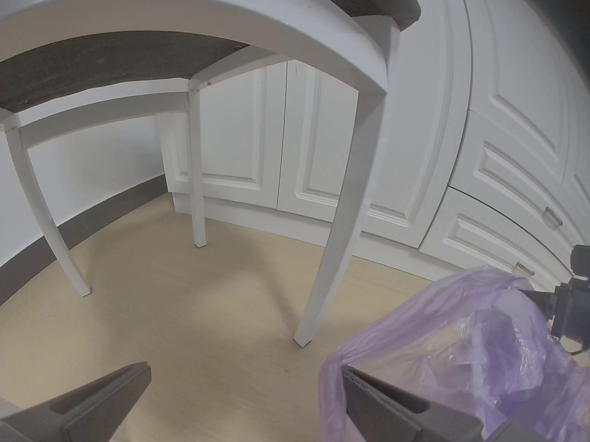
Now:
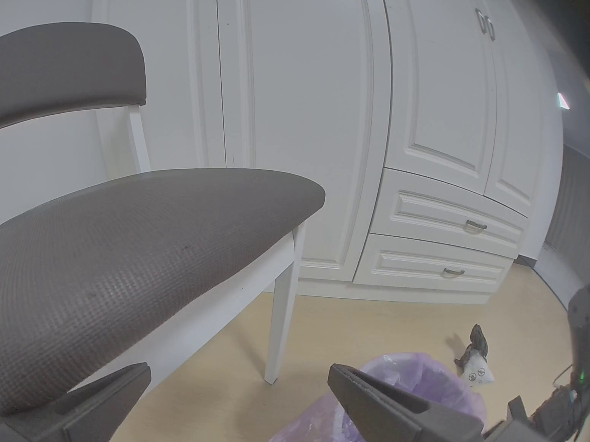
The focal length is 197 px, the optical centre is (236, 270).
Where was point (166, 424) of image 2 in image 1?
[152, 367]
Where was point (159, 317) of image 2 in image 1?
moved
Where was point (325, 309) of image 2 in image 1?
[381, 276]
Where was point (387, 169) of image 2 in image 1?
[472, 112]
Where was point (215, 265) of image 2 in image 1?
moved
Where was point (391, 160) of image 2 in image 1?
[476, 104]
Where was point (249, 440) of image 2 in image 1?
[257, 417]
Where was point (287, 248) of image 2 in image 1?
[378, 62]
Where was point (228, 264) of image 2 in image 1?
moved
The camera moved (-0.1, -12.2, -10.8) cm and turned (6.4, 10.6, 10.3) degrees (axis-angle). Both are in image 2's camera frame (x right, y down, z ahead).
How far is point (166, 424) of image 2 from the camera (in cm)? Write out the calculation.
In image 1: (152, 367)
Lens distortion: too large to triangulate
Depth ≈ 35.0 cm
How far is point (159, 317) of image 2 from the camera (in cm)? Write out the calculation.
In image 1: it moved, so can't triangulate
Depth ≈ 6.8 cm
